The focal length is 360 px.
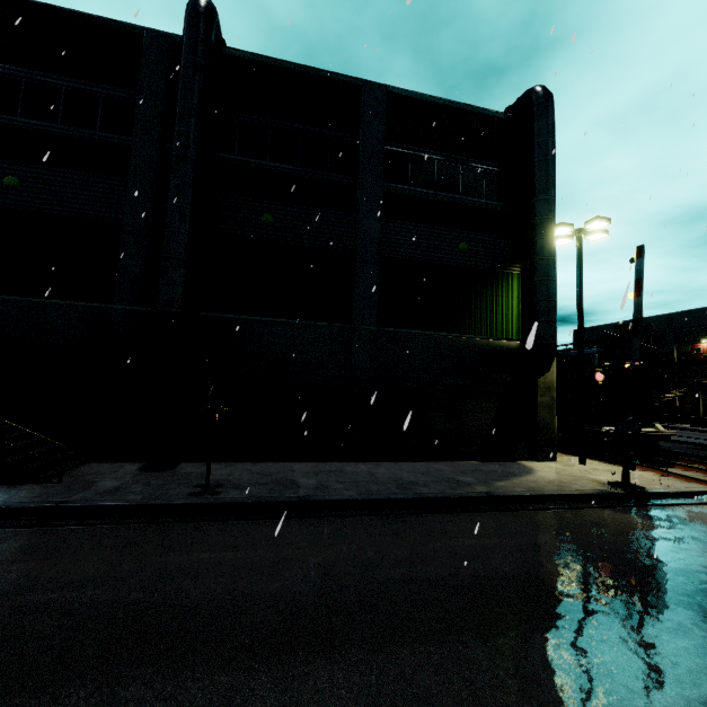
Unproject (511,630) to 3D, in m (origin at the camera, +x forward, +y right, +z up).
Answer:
(4.63, 2.01, -3.53)

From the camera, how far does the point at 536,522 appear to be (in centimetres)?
857

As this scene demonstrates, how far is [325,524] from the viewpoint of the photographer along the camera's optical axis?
25.6 feet

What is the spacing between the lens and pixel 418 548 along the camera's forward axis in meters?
6.87

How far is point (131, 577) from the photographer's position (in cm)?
540

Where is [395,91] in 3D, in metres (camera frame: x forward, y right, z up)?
(14.83, 1.72, 10.80)

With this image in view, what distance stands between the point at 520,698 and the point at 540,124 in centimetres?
1803

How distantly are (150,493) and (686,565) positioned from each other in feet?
36.4

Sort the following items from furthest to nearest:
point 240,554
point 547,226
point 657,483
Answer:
point 547,226 → point 657,483 → point 240,554

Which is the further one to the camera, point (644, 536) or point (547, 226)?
point (547, 226)

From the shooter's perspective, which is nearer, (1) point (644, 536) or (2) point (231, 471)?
(1) point (644, 536)

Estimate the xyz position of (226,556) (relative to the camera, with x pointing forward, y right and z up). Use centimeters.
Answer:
(620, -219, -348)

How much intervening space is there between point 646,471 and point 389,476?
10.4 m

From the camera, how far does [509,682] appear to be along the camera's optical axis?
3804 millimetres

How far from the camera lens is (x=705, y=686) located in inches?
153

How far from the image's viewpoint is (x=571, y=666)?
160 inches

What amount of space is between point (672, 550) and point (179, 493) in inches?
420

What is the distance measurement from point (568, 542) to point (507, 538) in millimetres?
1221

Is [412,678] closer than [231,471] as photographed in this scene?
Yes

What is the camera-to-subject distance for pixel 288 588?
534cm

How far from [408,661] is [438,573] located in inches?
83.3

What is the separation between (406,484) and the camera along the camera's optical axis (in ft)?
34.2

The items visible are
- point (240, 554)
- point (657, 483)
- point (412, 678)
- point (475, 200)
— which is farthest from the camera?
point (475, 200)
